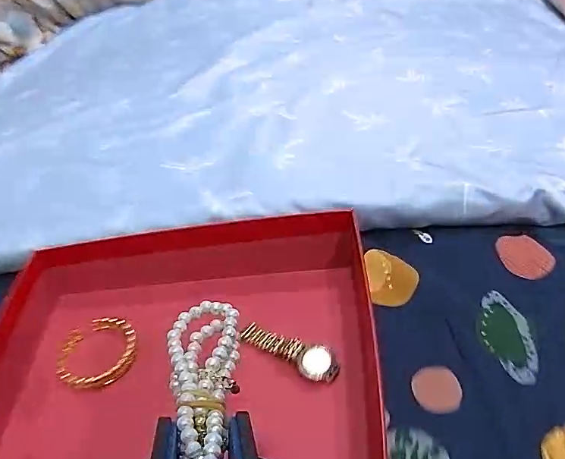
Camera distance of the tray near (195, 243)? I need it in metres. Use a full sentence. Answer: Along the camera's viewing axis, the tray near (195, 243) is 0.319 metres out.
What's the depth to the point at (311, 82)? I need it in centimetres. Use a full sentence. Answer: The camera sees the point at (311, 82) at a depth of 51.5 centimetres.
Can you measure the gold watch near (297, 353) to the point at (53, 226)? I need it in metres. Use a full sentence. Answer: The gold watch near (297, 353) and the point at (53, 226) are 0.242 metres apart.
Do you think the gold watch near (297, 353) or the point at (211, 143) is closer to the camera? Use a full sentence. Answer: Between the gold watch near (297, 353) and the point at (211, 143), the one that comes first in depth is the gold watch near (297, 353).
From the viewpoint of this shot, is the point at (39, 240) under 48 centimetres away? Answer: yes
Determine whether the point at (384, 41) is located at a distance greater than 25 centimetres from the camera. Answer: yes
